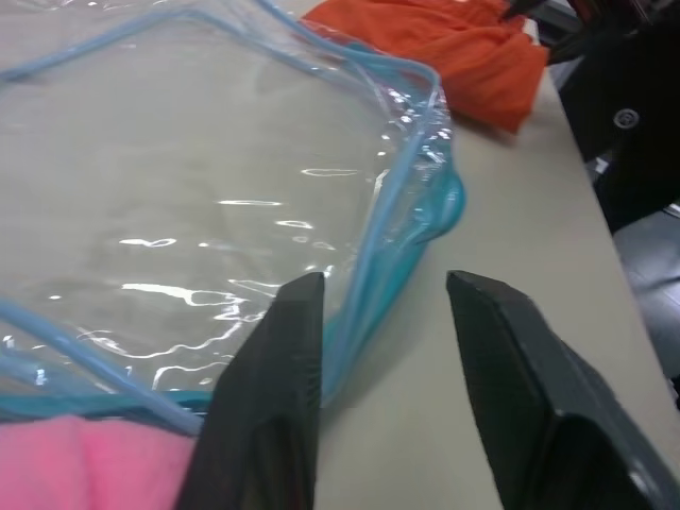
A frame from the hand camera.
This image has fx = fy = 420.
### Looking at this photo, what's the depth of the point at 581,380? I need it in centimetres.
Estimated at 6.1 centimetres.

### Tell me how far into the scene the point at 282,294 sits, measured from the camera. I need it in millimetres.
I'd estimate 82 millimetres.

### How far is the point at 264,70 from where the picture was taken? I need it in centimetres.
That's 22.8 centimetres.

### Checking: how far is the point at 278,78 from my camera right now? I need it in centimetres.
It's about 22.6 centimetres away.

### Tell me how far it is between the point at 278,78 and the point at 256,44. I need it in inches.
My estimate is 1.3 inches.

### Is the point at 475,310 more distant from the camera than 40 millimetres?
yes

